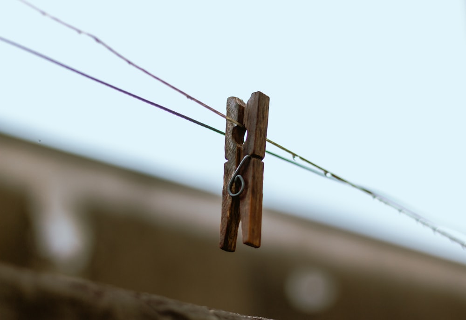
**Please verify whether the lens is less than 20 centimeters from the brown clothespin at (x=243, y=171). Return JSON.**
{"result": false}

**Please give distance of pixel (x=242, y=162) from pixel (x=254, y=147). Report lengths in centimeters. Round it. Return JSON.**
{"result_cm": 1}

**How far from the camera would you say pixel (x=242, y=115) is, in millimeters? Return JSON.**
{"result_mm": 334}

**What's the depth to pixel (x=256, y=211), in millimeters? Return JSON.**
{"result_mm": 312}

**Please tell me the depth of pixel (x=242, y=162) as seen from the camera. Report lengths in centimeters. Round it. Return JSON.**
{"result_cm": 32}

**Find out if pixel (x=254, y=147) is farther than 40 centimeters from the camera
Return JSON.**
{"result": false}

